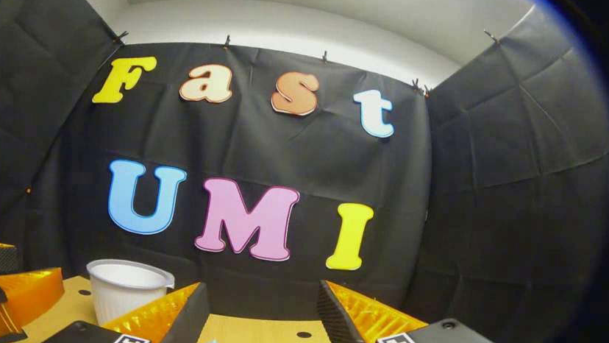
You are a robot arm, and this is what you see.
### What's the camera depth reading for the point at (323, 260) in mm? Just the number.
851

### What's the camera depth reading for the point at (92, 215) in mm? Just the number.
659

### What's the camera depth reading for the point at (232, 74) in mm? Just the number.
1037

